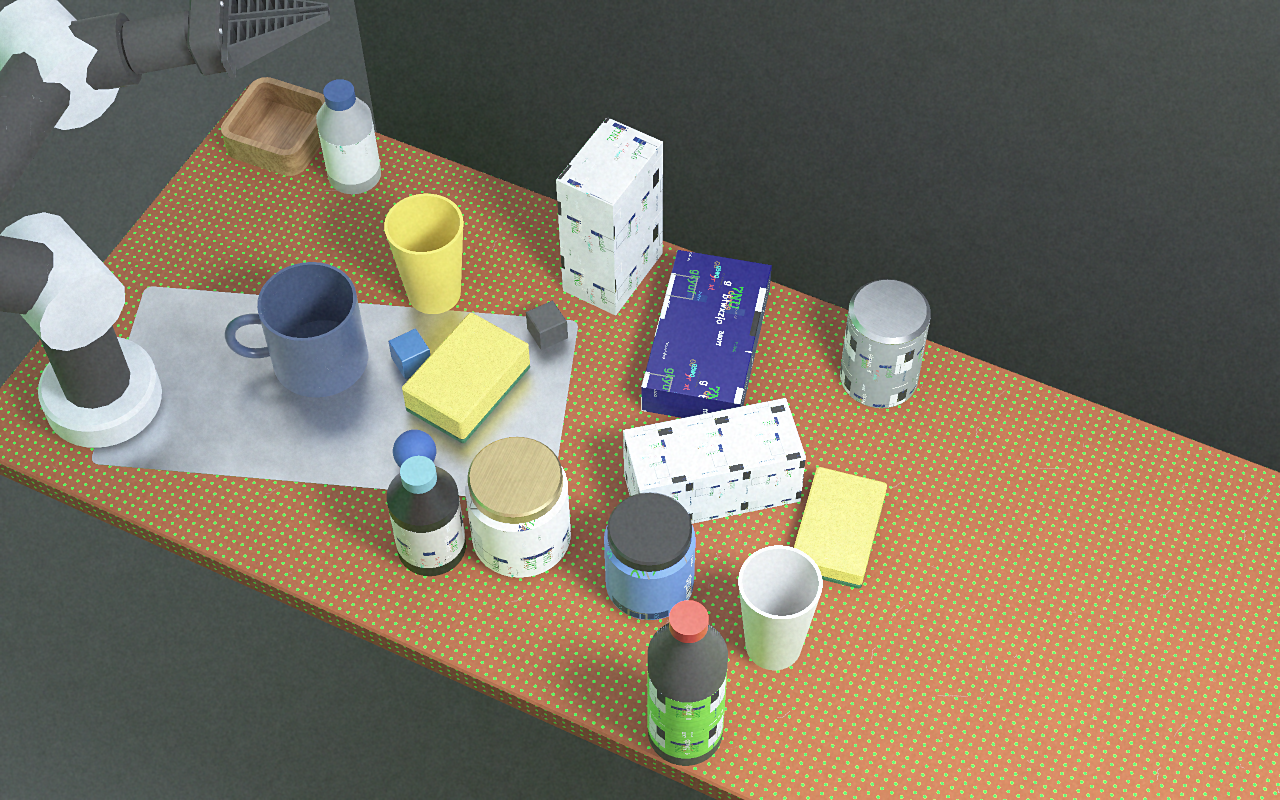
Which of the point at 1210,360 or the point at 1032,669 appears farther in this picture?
the point at 1210,360

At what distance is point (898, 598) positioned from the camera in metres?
1.723

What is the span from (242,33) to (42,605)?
121.1cm

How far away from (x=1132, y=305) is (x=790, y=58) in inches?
17.43

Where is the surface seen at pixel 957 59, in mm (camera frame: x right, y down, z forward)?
(307, -329, 1890)

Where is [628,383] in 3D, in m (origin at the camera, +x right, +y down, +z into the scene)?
(-0.011, -0.016, 1.855)

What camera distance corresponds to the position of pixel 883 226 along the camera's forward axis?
2.131m

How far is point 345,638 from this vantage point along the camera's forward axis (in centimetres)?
262.0

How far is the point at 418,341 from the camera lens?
1.847 m

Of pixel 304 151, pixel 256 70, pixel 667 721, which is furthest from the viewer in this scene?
pixel 256 70

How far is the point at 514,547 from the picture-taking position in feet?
5.530

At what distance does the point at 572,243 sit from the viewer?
6.055 ft

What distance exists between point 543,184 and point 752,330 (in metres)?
0.598

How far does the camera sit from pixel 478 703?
2.565 metres

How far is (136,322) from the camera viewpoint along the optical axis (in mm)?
1898

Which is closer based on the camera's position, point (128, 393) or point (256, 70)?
point (128, 393)

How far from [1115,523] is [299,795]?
47.11 inches

